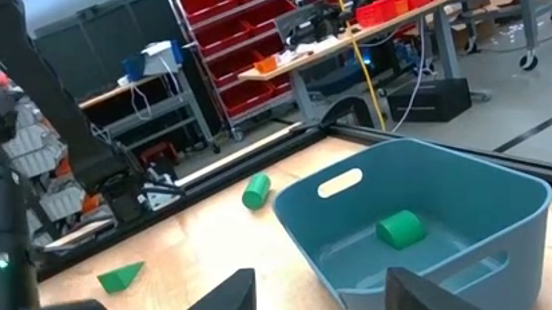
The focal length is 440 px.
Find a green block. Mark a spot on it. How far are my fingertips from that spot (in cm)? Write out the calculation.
Where the fingertips would meet: pixel (317, 286), depth: about 10.9 cm
Green block: pixel (116, 279), depth: about 54.3 cm
Forward = object depth - fingertip depth = 54.3 - 10.9 = 43.4 cm
Right of the fingertips: about -21.0 cm
Down from the fingertips: about 6.7 cm
Distance = sqrt(forward^2 + right^2 + down^2) = sqrt(43.4^2 + (-21.0)^2 + 6.7^2) = 48.7 cm
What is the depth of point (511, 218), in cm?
30.0
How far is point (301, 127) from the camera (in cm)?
79.9
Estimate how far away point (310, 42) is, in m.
2.735
